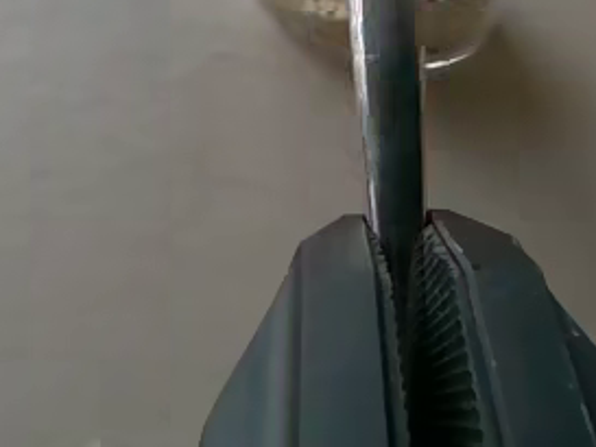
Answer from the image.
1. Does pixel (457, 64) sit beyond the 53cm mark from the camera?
Nope
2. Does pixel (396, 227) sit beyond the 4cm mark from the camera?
Yep
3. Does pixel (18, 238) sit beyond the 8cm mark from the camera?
Yep
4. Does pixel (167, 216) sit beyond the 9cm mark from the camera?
Yep
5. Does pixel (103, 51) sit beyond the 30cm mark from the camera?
Nope
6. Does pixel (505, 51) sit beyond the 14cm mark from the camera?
Yep
